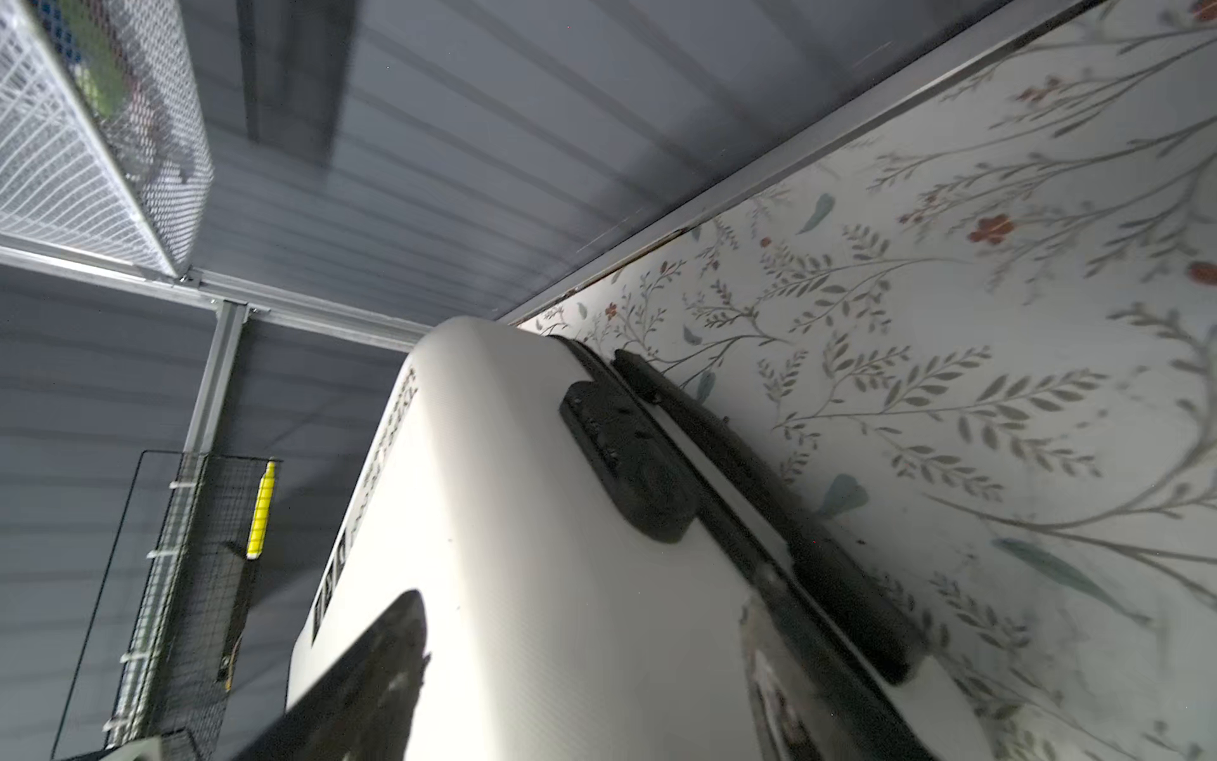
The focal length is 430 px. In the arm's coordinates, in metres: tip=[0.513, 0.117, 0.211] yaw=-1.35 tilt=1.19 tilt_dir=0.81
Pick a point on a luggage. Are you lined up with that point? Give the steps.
Luggage: pixel (661, 556)
Going straight down, the gripper lands at: (921, 586)
Gap right in the image ≈ -0.024 m
Gap up in the image ≈ 0.012 m
Image right, in the arm's axes = (cos(yaw), sin(yaw)) = (cos(-1.35), sin(-1.35)) = (0.219, -0.976)
Image up, in the arm's axes = (-sin(yaw), cos(yaw)) = (0.976, 0.219)
Move = gap right * image right + gap up * image up = -0.024 * (0.219, -0.976) + 0.012 * (0.976, 0.219) = (0.006, 0.026) m
New position = tip + move = (0.513, 0.117) + (0.006, 0.026) = (0.519, 0.143) m
Distance to move = sqrt(0.006^2 + 0.026^2) = 0.027 m
Lined up (within 0.02 m)? 0.027 >= 0.02, so no
